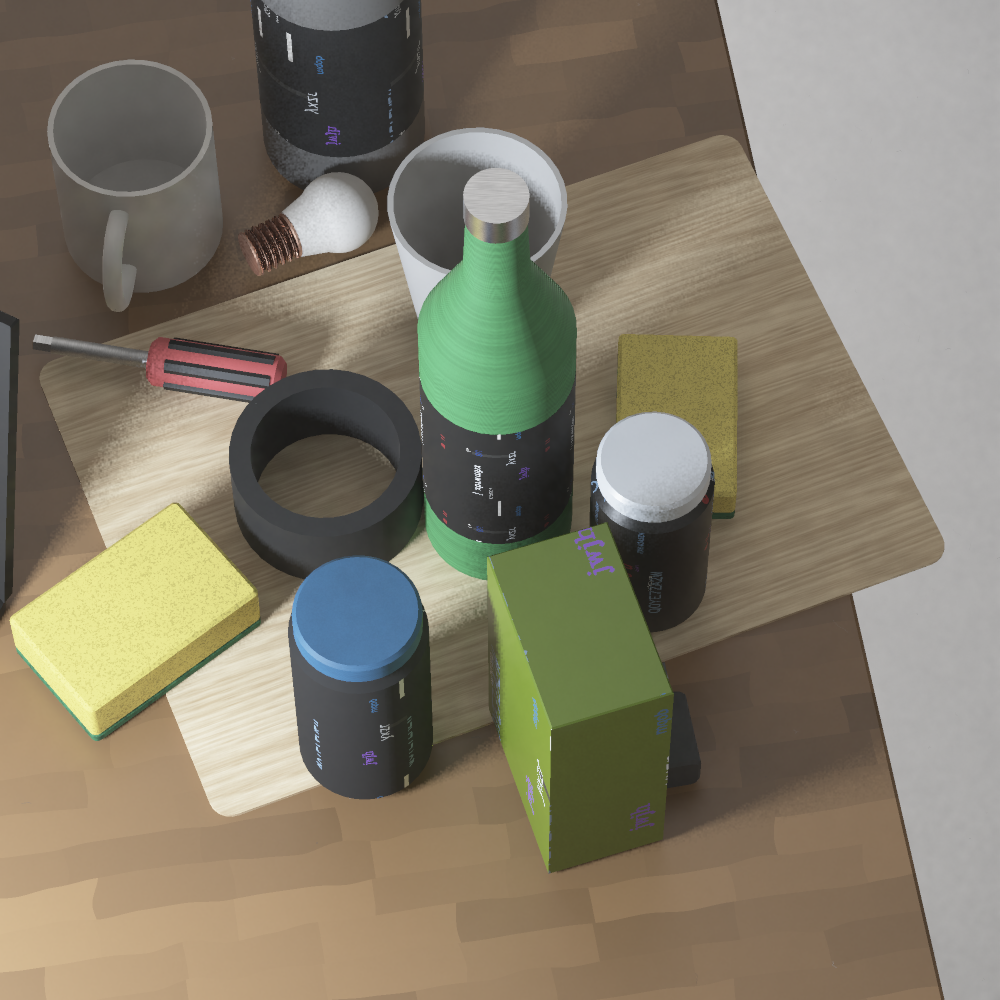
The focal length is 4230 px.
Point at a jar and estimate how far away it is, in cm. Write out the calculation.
Location: (657, 510)
Edges: (590, 517), (710, 525)
Size in pixels = sqrt((710 - 590)^2 + (525 - 517)^2) = 120 px
True size: about 5.9 cm
Distance = focal length * true size / size in pixels = 4230 * 5.9 / 120 = 208.0 cm
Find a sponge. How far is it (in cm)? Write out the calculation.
Location: (136, 621)
Edges: (46, 685), (226, 555)
Size in pixels = sqrt((226 - 46)^2 + (685 - 555)^2) = 222 px
True size: about 11.1 cm
Distance = focal length * true size / size in pixels = 4230 * 11.1 / 222 = 211.5 cm
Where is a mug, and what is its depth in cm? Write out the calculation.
Location: (136, 177)
Edges: (118, 61), (157, 290)
Size in pixels = sqrt((157 - 118)^2 + (290 - 61)^2) = 232 px
True size: about 12.4 cm
Distance = focal length * true size / size in pixels = 4230 * 12.4 / 232 = 226.1 cm
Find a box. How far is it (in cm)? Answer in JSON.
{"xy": [578, 696], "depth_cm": 194.2}
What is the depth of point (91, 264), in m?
2.23
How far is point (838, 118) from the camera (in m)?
3.08
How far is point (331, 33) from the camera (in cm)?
213.8
